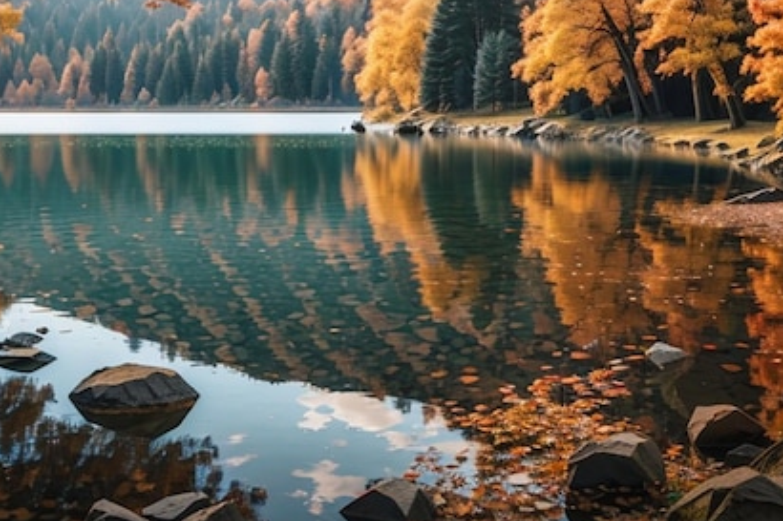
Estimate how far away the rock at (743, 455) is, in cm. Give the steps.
Edges: (726, 465), (761, 446)
Real size ≈ 29.5 cm
Size in the image = sqrt((761 - 726)^2 + (465 - 446)^2) = 40 px
Focal length ≈ 860 px
Distance from the camera = focal length * real size / size in the image = 860 * 29.5 / 40 = 634.2 cm
